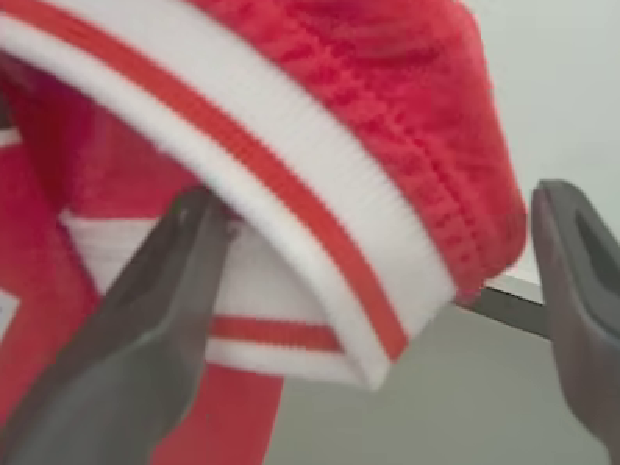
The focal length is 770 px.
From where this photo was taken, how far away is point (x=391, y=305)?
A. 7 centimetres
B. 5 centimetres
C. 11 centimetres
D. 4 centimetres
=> C
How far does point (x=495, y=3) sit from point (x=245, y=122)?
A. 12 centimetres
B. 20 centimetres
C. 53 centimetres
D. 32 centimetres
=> C
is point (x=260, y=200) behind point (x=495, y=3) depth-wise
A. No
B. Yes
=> A
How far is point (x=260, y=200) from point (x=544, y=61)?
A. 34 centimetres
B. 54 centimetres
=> B
